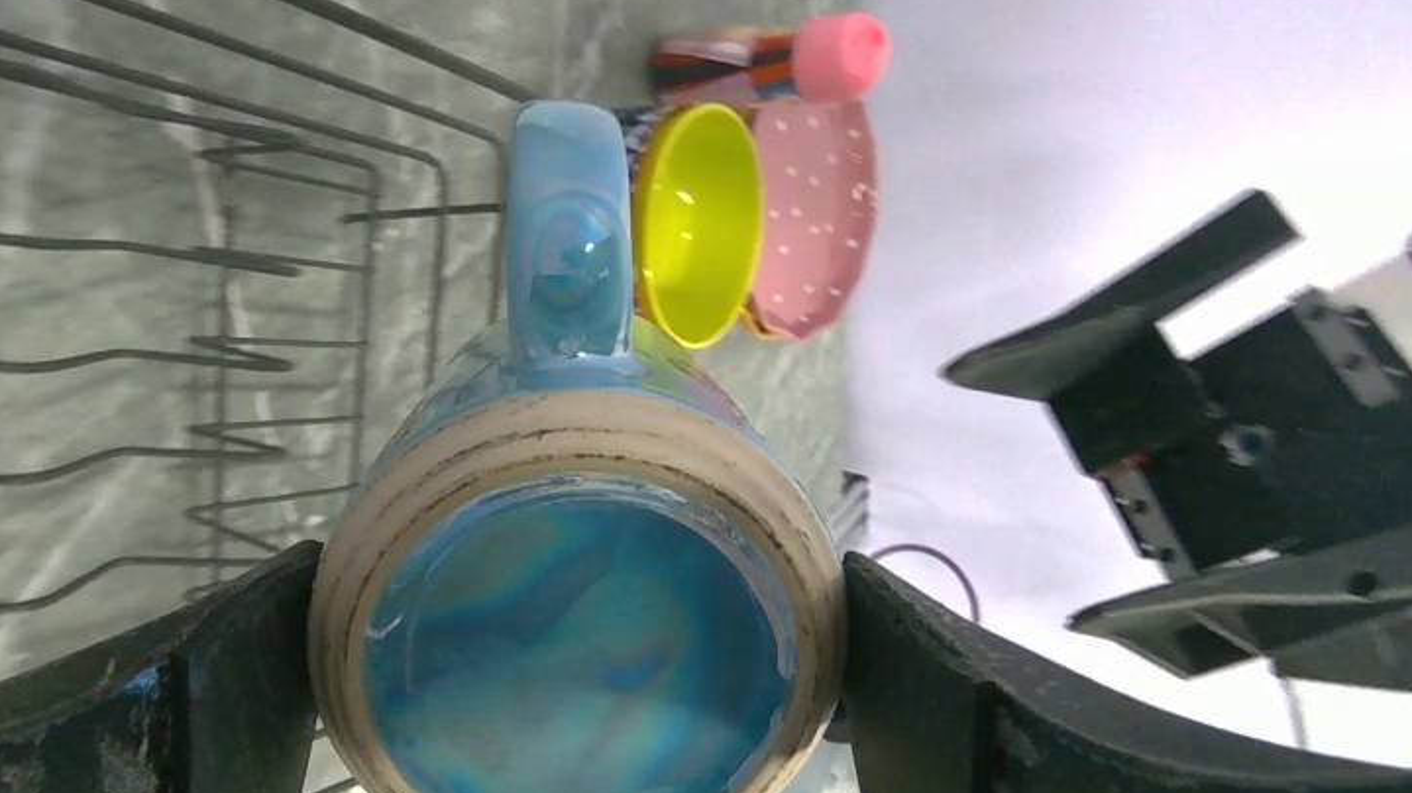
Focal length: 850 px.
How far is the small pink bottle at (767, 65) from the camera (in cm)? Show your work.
True span ≈ 13.3 cm
Edge pixels: (653, 78), (889, 52)
Span in pixels = √((889 − 653)² + (78 − 52)²) = 237 px
Distance from the camera = focal length × true span / span in pixels = 850 × 13.3 / 237 = 47.7 cm
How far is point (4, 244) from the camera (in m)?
0.255
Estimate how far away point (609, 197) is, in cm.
12.4
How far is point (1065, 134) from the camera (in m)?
0.699
